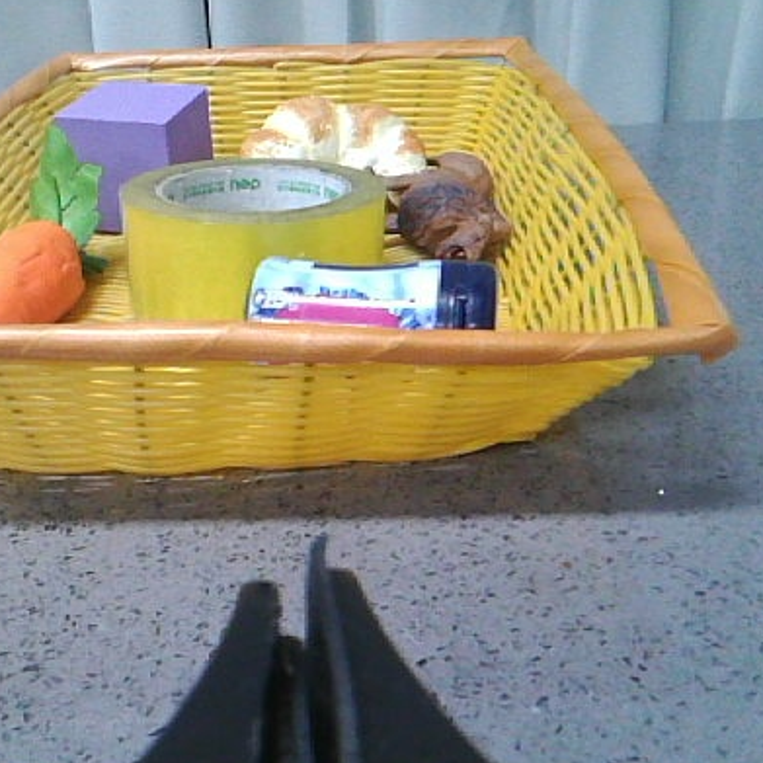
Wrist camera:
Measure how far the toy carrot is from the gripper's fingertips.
292 millimetres.
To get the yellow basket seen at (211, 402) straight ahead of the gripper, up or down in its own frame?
Down.
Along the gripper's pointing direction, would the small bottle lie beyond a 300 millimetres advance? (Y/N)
N.
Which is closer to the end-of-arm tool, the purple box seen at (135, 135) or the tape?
The tape.
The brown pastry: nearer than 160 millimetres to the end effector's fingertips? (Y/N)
N.
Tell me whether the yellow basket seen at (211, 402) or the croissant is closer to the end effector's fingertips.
The yellow basket.
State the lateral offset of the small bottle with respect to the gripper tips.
23 millimetres to the right.
